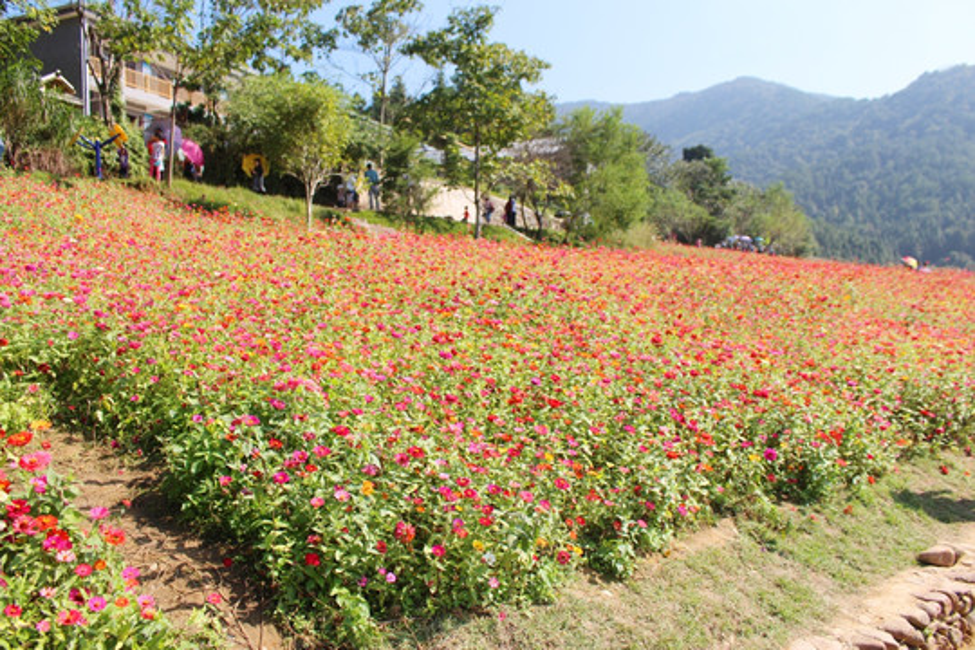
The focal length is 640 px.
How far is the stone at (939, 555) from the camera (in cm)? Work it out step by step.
Edges: (917, 554), (961, 557)
Real size ≈ 32.0 cm
Size in the image = √((961 - 917)² + (557 - 554)²) = 44 px
Distance = focal length × real size / size in the image = 640 × 32.0 / 44 = 465.5 cm
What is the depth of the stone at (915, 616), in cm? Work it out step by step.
Edges: (903, 610), (925, 628)
Real size ≈ 17.7 cm
Size in the image = √((925 - 903)² + (628 - 610)²) = 28 px
Distance = focal length × real size / size in the image = 640 × 17.7 / 28 = 404.6 cm
